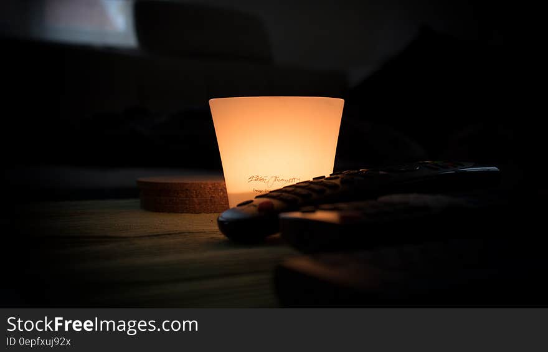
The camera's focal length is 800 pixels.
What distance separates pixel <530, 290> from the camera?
357 mm

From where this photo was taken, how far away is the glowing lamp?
530 mm

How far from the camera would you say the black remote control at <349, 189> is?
491 mm

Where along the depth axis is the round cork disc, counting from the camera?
610 mm

